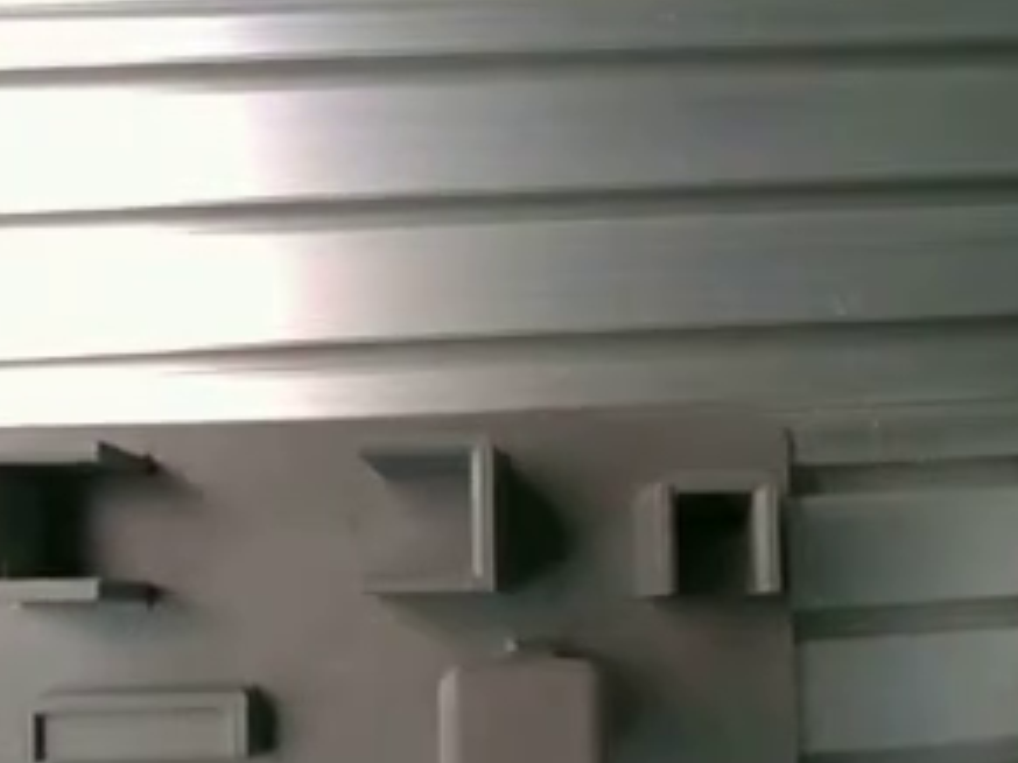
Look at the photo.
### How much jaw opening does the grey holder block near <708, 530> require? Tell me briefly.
The grey holder block near <708, 530> is roughly 3.6 cm across.

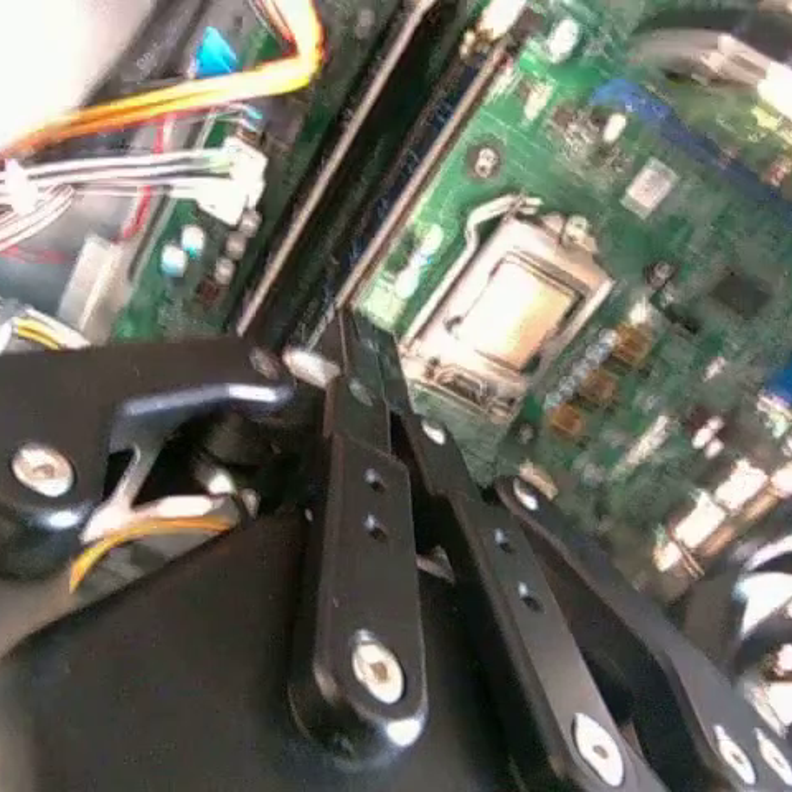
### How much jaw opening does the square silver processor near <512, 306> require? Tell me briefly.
The square silver processor near <512, 306> is roughly 6.5 cm across.

